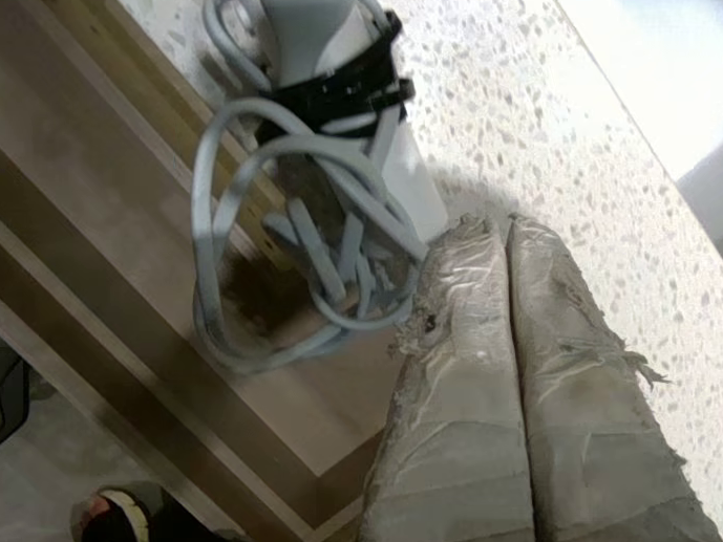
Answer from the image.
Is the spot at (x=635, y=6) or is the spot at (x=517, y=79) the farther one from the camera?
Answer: the spot at (x=635, y=6)
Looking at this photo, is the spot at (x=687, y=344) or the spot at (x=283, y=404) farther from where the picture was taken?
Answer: the spot at (x=283, y=404)
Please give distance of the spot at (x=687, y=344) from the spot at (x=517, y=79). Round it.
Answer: 14 centimeters
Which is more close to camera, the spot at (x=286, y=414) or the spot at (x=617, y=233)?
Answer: the spot at (x=617, y=233)
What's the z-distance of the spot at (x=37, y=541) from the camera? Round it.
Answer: 115 centimeters
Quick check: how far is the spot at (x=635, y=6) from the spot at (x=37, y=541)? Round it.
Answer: 119 centimeters
